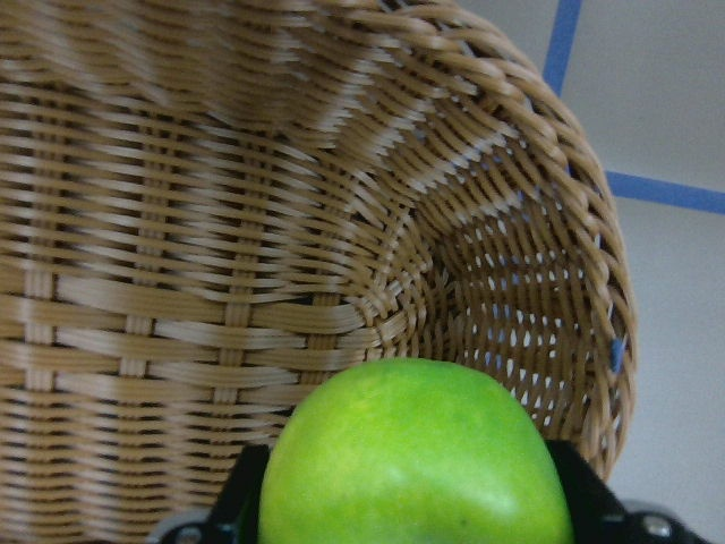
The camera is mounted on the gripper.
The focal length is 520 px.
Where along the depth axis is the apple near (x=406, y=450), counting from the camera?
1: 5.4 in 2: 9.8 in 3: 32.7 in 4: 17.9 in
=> 1
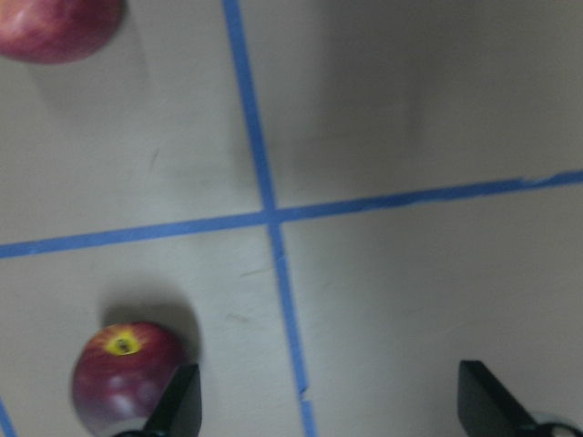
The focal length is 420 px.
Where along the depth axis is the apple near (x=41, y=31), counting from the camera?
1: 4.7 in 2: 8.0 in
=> 2
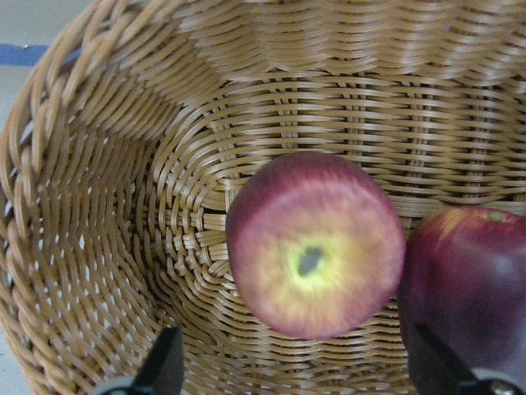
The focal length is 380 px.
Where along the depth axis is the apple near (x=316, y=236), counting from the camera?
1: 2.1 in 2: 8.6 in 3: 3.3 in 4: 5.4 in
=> 4
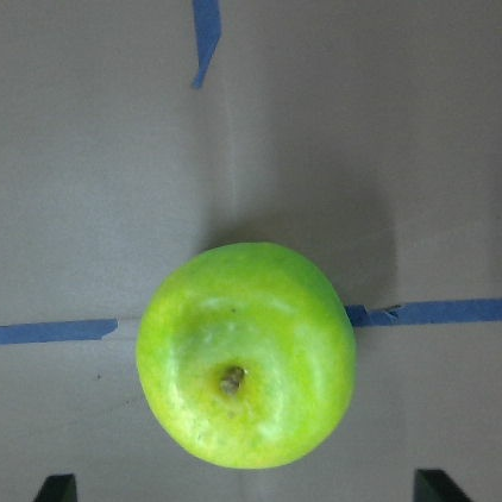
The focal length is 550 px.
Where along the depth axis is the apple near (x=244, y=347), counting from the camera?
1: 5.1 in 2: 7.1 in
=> 2
